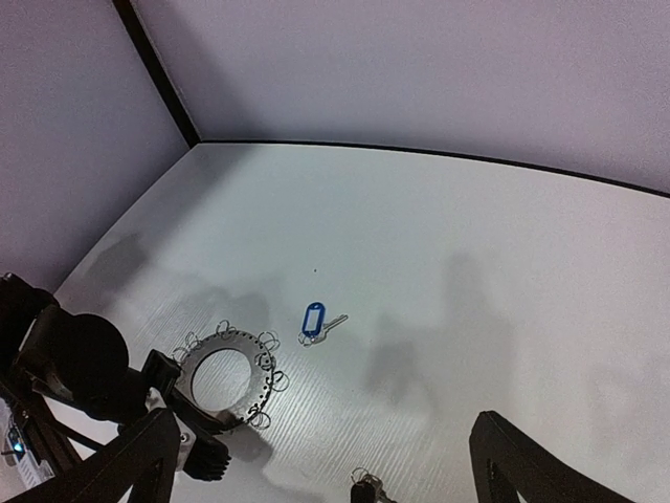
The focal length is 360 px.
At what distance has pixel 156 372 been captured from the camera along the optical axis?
29.9 cm

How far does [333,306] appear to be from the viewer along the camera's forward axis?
441 millimetres

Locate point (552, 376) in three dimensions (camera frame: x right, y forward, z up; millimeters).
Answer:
(231, 301, -126)

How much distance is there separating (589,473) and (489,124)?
51.8 centimetres

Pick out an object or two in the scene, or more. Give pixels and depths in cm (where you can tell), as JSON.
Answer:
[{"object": "blue-tagged key", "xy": [313, 321], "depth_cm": 43.2}, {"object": "keyring", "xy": [264, 369]}, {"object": "white table", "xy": [440, 241], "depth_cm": 46.4}, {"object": "black-headed key", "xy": [363, 488], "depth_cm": 28.4}]

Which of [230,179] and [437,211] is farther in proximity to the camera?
[230,179]

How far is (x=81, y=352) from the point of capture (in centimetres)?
18.9

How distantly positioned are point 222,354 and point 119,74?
784 millimetres

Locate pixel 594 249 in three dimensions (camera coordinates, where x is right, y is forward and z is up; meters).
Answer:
(0.351, 0.379, 0.004)

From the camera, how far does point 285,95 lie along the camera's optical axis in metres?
0.71

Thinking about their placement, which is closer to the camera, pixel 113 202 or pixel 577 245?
pixel 577 245

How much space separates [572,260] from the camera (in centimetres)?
38.1

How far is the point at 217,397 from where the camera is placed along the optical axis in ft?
1.29

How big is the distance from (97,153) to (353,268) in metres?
0.72

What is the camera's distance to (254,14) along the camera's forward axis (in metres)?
0.58

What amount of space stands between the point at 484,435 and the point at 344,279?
0.38 metres

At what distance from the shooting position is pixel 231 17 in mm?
608

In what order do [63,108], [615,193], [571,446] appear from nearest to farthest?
[571,446], [615,193], [63,108]
